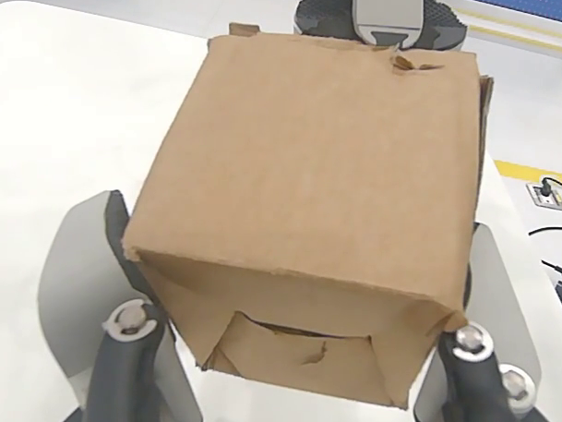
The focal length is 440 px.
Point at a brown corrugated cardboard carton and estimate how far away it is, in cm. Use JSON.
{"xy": [301, 227], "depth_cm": 8.8}
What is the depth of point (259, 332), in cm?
10.9
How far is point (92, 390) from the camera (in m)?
0.077
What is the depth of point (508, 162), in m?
1.761
